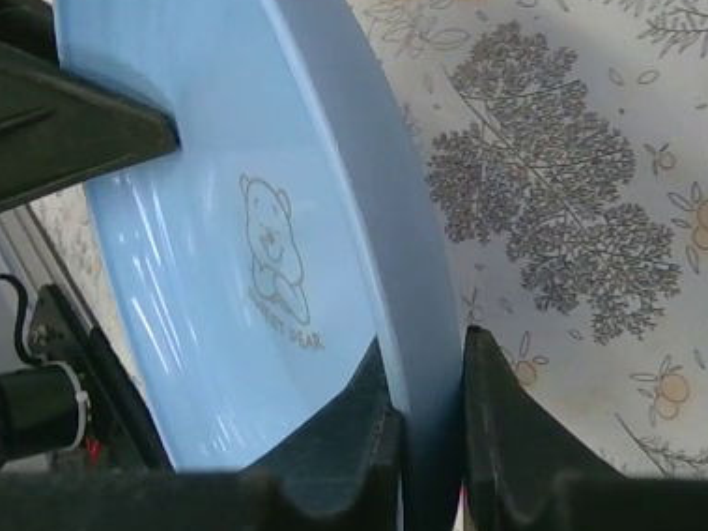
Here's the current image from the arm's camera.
Measured from the camera, the closer of point (x=38, y=451) and point (x=617, y=395) is point (x=617, y=395).
The Euclidean distance from point (x=56, y=337) to point (x=410, y=324) measures 546 millimetres.
Comparing how far point (x=481, y=210) and point (x=56, y=337) are from the camera, the nearer is point (x=481, y=210).
Between point (x=184, y=301) and point (x=410, y=324), the one that comes first in depth is point (x=410, y=324).
The range from the camera to point (x=200, y=307) is 249 millimetres.
Point (x=184, y=301) lies at a distance from point (x=617, y=395) of about 155 millimetres.
The distance of point (x=481, y=210) from point (x=200, y=307) is about 117 millimetres.
